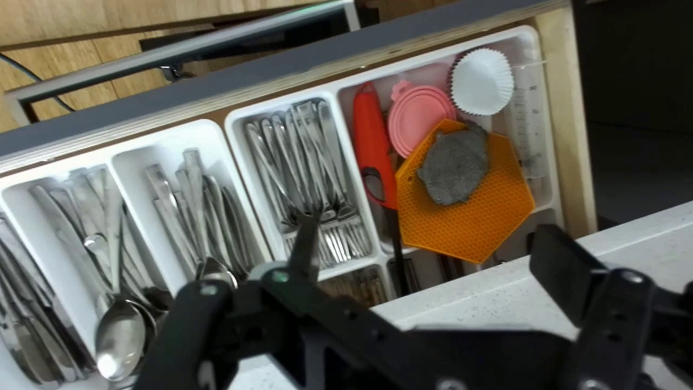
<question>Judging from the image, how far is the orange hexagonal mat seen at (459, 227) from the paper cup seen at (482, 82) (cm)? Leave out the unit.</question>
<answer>17.5</answer>
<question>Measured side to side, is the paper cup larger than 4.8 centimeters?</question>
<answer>Yes.</answer>
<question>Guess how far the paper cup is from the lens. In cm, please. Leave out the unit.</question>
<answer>45.4</answer>
